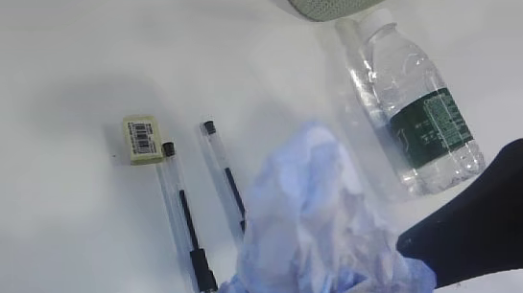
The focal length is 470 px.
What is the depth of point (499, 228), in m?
0.196
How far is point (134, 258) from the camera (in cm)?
32.1
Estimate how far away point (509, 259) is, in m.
0.203
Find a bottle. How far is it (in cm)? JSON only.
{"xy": [439, 151], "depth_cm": 42.1}
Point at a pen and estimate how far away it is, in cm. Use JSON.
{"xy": [209, 130], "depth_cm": 36.7}
